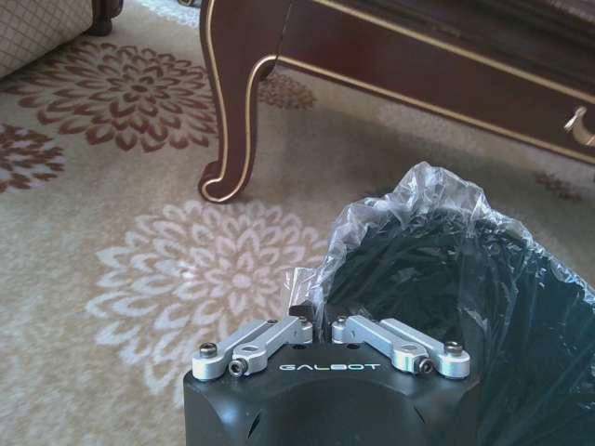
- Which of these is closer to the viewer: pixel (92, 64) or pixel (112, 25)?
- pixel (92, 64)
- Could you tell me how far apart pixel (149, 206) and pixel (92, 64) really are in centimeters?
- approximately 58.3 centimeters
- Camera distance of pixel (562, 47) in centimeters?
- approximately 53.1 centimeters
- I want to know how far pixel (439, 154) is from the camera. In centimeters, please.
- approximately 126.6 centimeters
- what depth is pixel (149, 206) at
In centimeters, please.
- approximately 68.0 centimeters
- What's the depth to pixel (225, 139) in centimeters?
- approximately 65.0 centimeters
